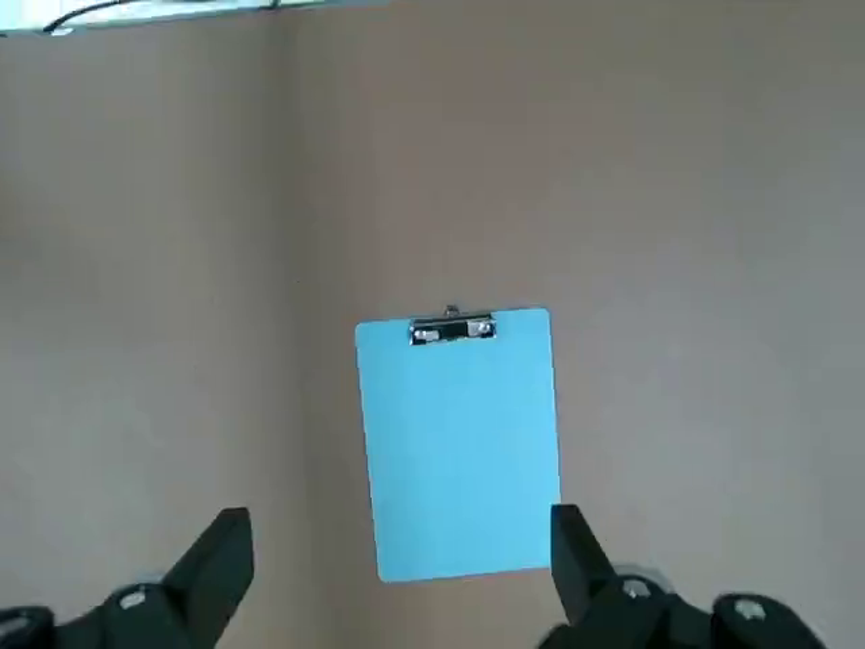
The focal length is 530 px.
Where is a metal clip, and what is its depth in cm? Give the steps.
Pixel: (454, 325)
Edge pixels: (409, 328), (494, 319)
Size in the image = sqrt((494 - 409)**2 + (328 - 319)**2) = 85 px
Real size ~ 9.6 cm
Distance from the camera = focal length * real size / size in the image = 530 * 9.6 / 85 = 59.9 cm
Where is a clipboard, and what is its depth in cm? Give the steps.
Pixel: (457, 388)
Edge pixels: (450, 307), (474, 574)
Size in the image = sqrt((474 - 450)**2 + (574 - 307)**2) = 268 px
Real size ~ 31.2 cm
Distance from the camera = focal length * real size / size in the image = 530 * 31.2 / 268 = 61.7 cm
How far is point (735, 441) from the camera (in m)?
0.61
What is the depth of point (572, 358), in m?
0.60
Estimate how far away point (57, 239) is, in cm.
57.7
